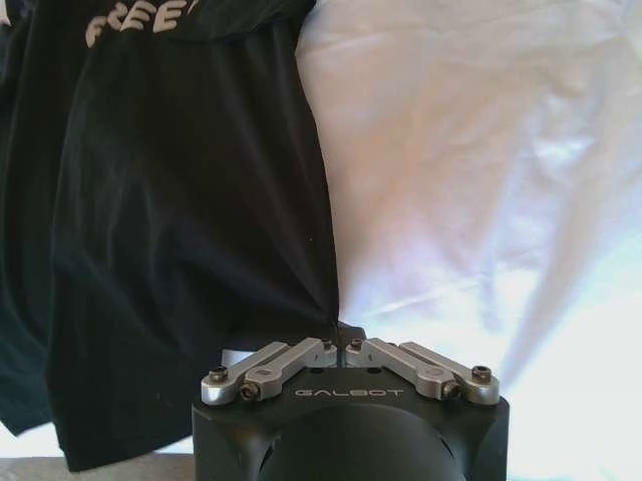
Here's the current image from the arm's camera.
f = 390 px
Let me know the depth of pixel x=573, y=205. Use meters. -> 0.242
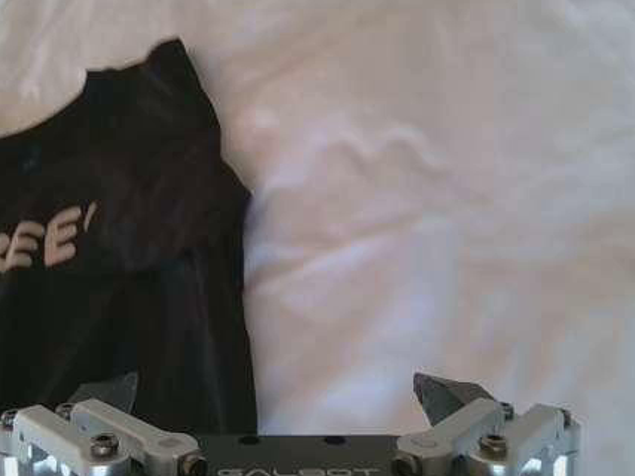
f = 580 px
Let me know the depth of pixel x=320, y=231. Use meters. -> 0.363
